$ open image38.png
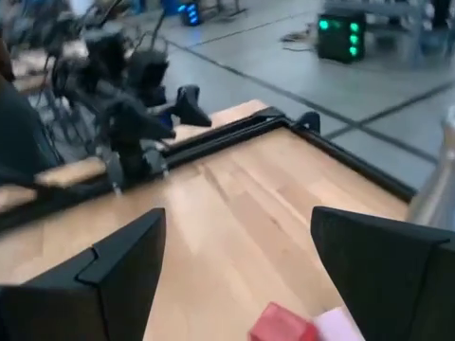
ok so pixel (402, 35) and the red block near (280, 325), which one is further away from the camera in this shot pixel (402, 35)
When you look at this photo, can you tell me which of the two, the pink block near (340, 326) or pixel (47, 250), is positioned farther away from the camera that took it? pixel (47, 250)
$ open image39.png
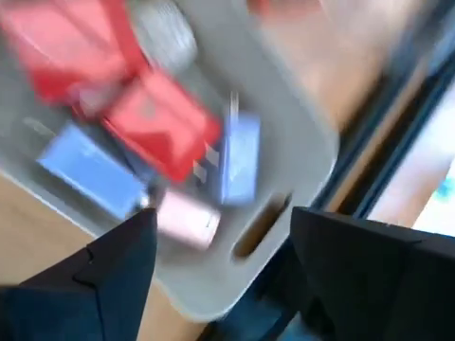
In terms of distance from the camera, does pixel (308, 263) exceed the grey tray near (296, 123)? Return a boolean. false
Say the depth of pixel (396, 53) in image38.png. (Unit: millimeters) 3475 millimeters
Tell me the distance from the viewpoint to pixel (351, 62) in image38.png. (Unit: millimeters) 3454 millimeters
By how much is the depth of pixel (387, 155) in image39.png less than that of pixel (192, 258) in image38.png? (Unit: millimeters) 159 millimeters
